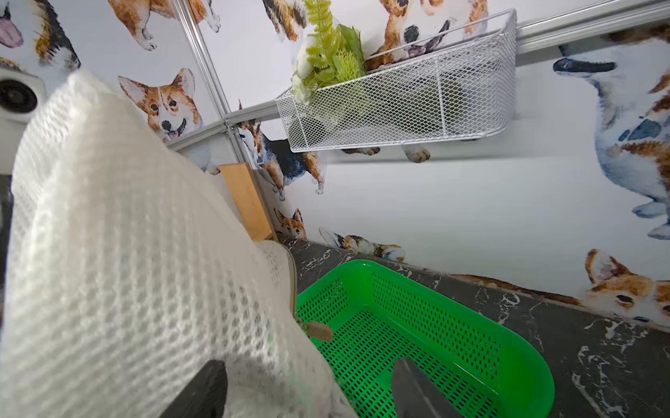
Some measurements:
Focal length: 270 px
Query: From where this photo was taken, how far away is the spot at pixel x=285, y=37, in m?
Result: approximately 0.624 m
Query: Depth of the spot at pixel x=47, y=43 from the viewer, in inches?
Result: approximately 21.4 in
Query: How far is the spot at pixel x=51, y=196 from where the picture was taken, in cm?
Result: approximately 7.7 cm
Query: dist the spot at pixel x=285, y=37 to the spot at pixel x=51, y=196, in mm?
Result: approximately 658 mm
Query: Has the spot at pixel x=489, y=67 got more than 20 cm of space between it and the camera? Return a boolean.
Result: true
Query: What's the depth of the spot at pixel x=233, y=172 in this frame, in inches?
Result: approximately 32.6 in
